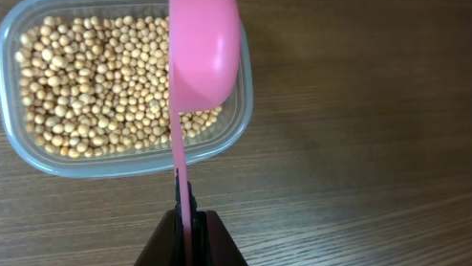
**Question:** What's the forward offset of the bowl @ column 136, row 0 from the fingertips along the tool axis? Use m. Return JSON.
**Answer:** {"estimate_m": 0.145}

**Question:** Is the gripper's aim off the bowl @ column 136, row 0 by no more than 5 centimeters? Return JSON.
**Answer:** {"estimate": false}

